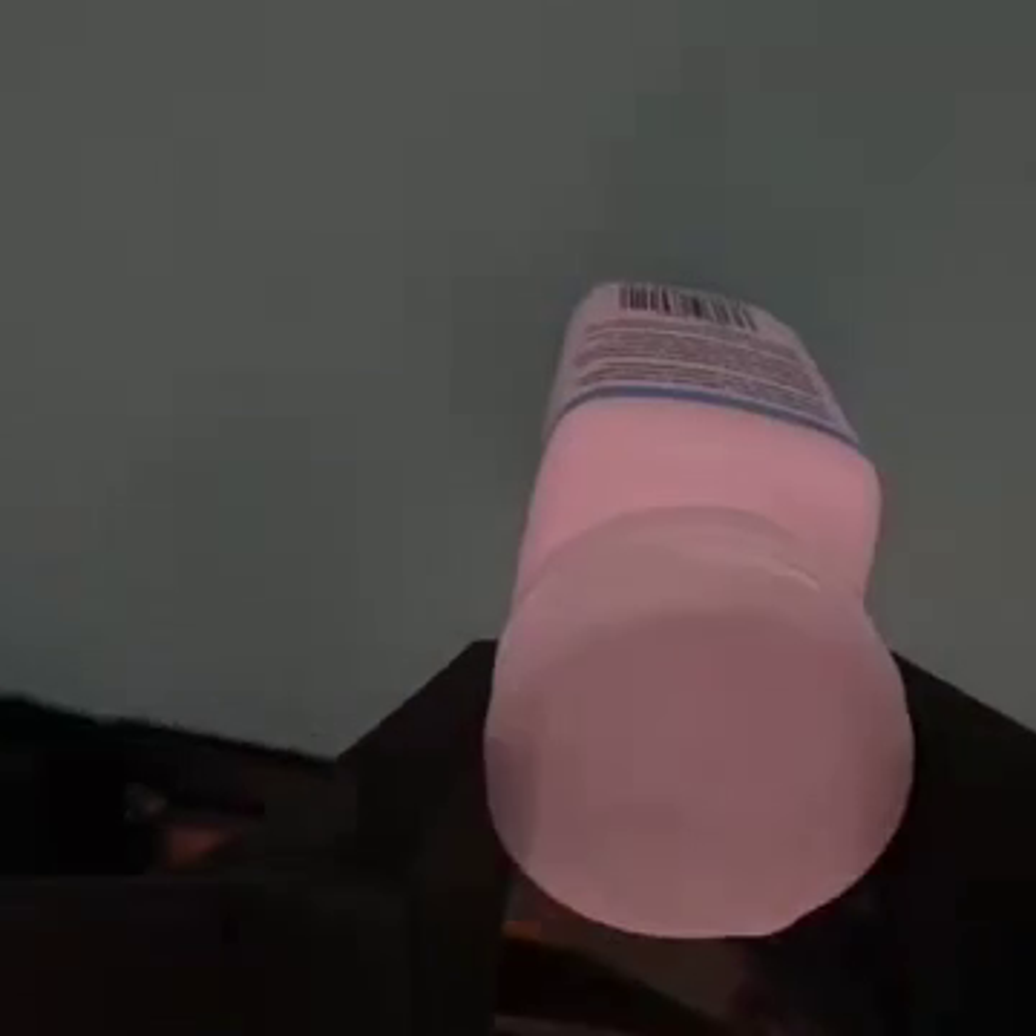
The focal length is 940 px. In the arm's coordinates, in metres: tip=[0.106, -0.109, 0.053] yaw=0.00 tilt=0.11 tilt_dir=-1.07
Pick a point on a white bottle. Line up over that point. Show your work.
White bottle: at (697, 692)
Where the gripper would land: (681, 688)
Offset right in the picture ~ -0.004 m
Offset up in the picture ~ 0.022 m
Picture right, in the arm's axes = (cos(yaw), sin(yaw)) = (cos(0.00), sin(0.00)) = (1.000, 0.000)
Picture up, in the arm's axes = (-sin(yaw), cos(yaw)) = (0.000, 1.000)
Move = offset right * picture right + offset up * picture up = -0.004 * (1.000, 0.000) + 0.022 * (0.000, 1.000) = (-0.004, 0.022) m
Goal = tip + move = (0.106, -0.109) + (-0.004, 0.022) = (0.102, -0.087) m
Distance to move = sqrt((-0.004)**2 + 0.022**2) = 0.022 m
Lined up before the move (within 0.02 m)? 0.022 >= 0.02, so no
